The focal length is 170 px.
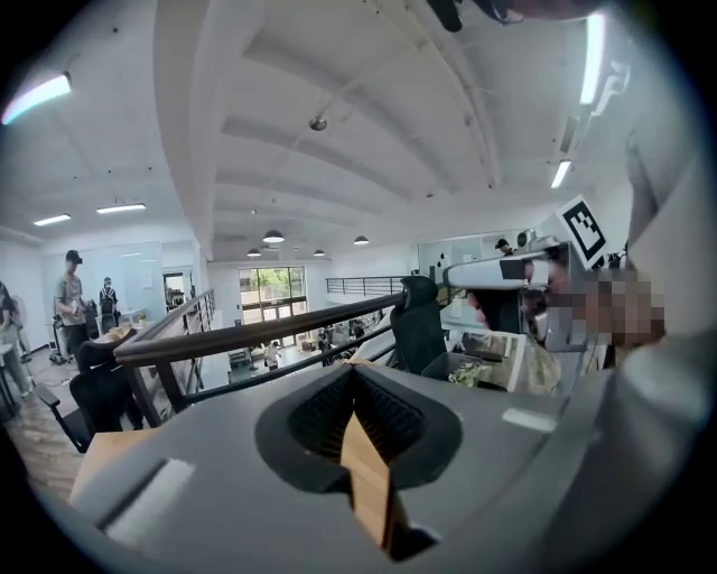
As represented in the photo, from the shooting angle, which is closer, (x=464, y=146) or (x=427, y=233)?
(x=464, y=146)

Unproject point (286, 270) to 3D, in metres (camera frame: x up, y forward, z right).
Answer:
(0.614, 7.508, -3.161)

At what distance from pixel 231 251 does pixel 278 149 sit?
16.888ft

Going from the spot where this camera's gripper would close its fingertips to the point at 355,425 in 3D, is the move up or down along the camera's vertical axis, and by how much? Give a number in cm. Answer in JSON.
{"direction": "down", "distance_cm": 37.3}

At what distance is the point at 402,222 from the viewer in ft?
20.912

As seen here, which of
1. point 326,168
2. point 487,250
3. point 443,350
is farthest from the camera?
point 487,250

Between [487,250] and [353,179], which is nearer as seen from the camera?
[353,179]

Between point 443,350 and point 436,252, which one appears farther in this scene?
point 436,252

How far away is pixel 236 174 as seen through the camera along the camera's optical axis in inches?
125.82

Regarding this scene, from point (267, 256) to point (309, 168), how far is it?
469.8 centimetres

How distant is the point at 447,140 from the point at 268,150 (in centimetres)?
364.3

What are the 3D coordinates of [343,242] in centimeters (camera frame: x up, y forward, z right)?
(195.9, 784.6, -52.0)

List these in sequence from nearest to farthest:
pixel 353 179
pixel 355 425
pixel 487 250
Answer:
pixel 355 425 < pixel 353 179 < pixel 487 250

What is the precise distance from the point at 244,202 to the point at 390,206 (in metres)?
5.332

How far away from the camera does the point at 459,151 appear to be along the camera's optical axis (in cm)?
279.3

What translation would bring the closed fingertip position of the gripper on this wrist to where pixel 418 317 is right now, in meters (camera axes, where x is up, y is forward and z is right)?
(-0.144, 0.822, 0.364)

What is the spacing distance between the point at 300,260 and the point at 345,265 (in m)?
2.112

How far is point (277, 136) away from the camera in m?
2.393

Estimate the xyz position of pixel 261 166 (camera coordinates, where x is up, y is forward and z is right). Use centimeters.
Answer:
(271.3, 313.7, -213.5)

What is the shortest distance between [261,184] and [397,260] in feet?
18.286

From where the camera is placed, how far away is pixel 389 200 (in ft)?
19.103

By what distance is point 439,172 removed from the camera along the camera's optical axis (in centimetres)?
368.5

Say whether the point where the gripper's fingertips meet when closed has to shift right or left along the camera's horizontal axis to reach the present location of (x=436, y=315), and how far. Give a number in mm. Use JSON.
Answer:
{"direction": "right", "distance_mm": 545}

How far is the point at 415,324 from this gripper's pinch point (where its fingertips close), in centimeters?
87.2

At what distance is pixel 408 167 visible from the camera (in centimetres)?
384.4

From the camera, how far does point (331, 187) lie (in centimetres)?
466.2

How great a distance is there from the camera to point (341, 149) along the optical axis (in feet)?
10.192
